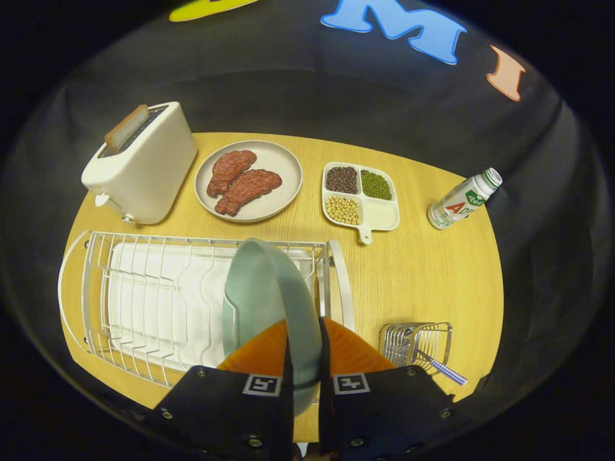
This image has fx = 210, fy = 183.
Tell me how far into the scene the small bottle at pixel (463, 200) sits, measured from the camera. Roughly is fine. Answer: The camera is separated from the small bottle at pixel (463, 200) by 31 centimetres.
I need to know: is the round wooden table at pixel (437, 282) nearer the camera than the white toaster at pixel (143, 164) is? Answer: No
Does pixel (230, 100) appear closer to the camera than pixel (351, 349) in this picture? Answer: No
